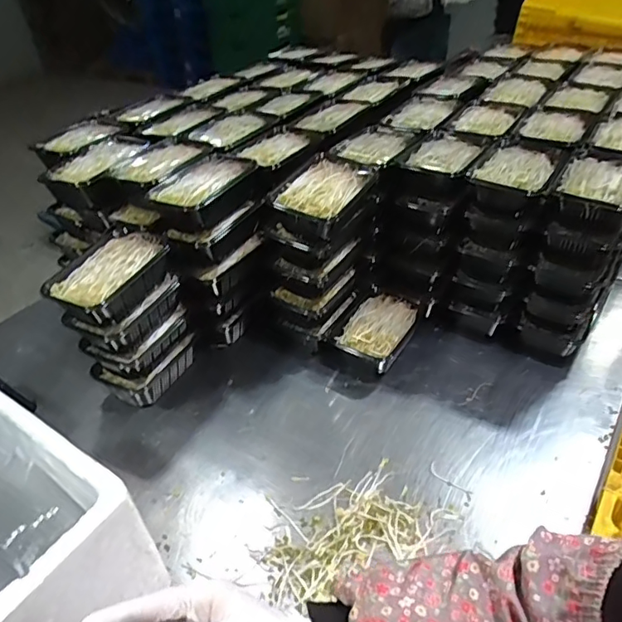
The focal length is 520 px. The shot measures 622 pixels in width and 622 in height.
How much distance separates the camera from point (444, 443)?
0.81 meters

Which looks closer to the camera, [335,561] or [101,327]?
[335,561]

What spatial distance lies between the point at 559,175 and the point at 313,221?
398 mm

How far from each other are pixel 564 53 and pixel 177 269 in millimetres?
1112

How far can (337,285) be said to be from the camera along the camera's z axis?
923 millimetres

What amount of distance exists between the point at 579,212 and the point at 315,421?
0.52 metres

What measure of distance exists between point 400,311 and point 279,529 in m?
0.45

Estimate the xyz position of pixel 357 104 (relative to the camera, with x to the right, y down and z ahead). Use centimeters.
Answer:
(9.7, -43.4, 109.1)

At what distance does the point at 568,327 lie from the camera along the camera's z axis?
0.89 metres

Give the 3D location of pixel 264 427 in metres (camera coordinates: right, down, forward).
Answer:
(-0.077, 0.191, 0.852)

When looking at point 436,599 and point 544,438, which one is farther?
point 544,438

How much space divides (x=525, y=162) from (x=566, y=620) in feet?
2.30

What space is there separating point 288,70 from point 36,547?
1.29 m

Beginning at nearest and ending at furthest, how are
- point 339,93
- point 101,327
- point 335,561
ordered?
point 335,561
point 101,327
point 339,93

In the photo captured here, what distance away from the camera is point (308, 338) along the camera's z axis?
939 millimetres

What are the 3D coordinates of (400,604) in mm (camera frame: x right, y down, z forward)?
(68, 223, 393)

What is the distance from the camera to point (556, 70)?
1214 millimetres

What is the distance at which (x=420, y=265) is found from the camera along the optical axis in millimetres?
950

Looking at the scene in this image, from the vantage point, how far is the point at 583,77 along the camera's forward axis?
119.3 centimetres

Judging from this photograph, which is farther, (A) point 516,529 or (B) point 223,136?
(B) point 223,136

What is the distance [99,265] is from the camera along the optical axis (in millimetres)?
781

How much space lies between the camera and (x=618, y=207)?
76.4 cm

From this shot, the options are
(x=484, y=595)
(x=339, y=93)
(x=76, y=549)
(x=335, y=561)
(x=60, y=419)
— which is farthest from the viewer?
(x=339, y=93)
